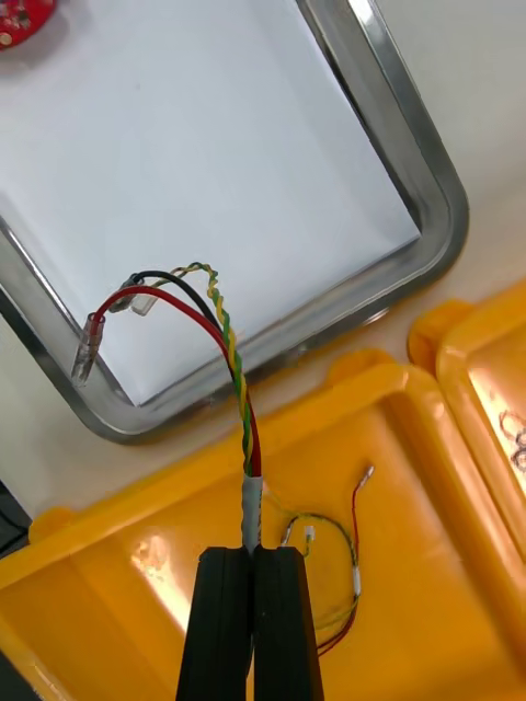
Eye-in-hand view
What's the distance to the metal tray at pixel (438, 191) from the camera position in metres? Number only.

0.231

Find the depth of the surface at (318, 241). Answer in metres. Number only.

0.264

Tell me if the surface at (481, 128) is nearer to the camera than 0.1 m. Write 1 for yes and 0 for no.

0

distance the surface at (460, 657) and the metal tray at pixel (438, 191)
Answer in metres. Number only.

0.353

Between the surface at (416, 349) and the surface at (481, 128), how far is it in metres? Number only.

0.134

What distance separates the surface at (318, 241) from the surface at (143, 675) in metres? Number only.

0.353

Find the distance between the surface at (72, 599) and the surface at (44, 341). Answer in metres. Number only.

0.197

